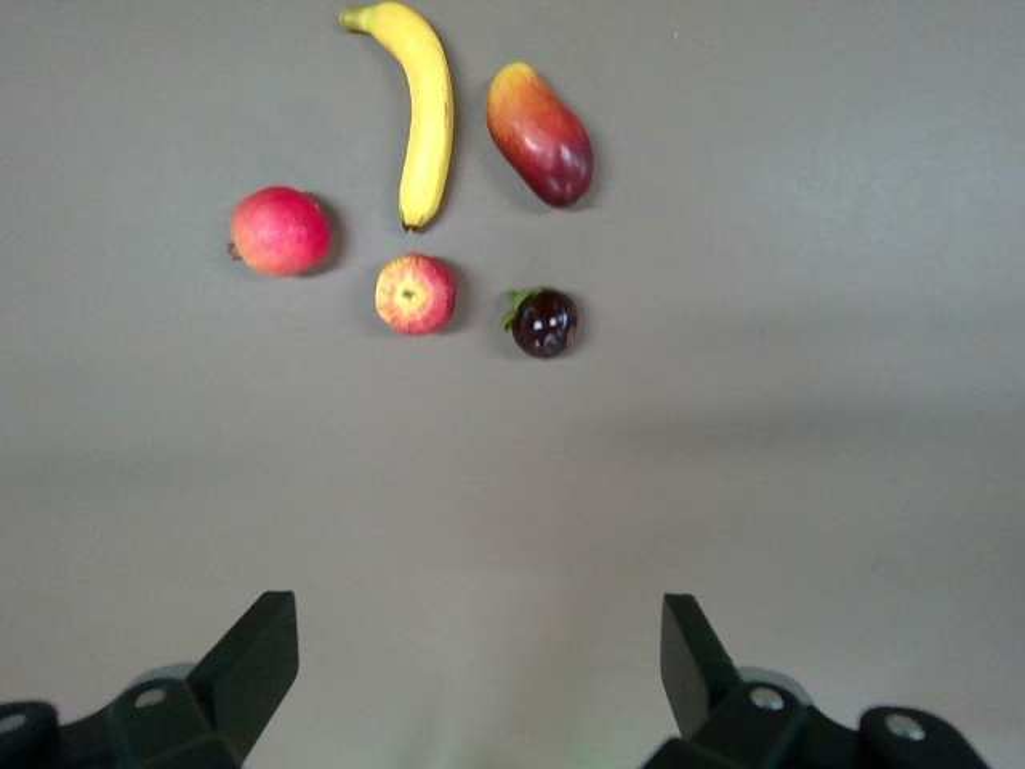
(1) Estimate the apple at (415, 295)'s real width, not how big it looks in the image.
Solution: 6.6 cm
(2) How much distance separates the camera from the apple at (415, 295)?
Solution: 51.6 cm
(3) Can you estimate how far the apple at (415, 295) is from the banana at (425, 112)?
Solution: 15.1 cm
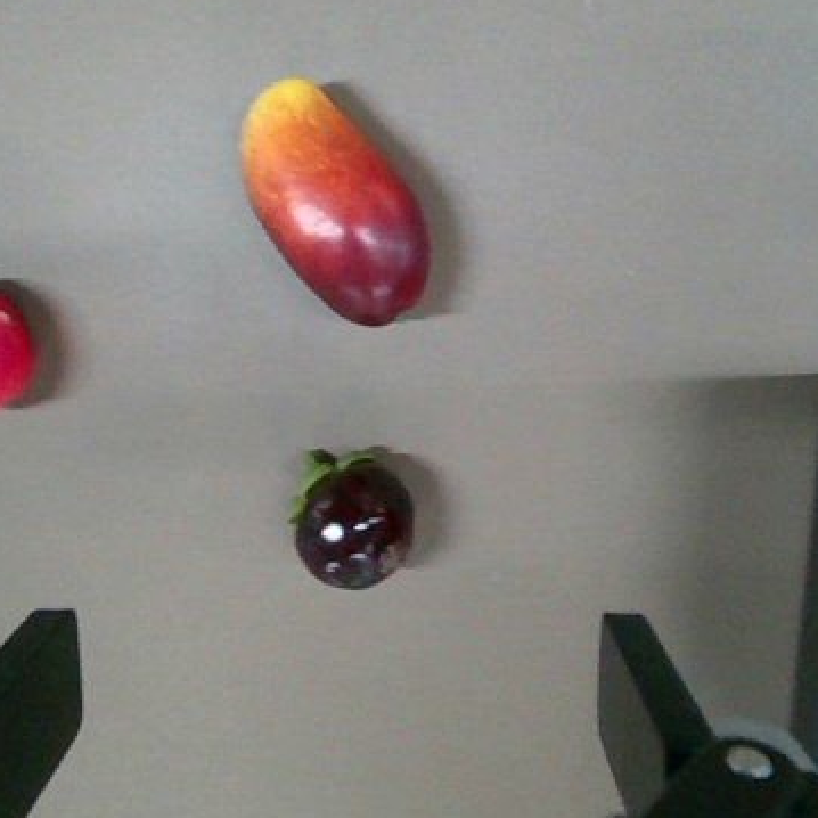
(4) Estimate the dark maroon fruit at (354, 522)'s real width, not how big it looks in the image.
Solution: 5.9 cm
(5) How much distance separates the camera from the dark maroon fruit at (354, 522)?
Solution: 41.1 cm
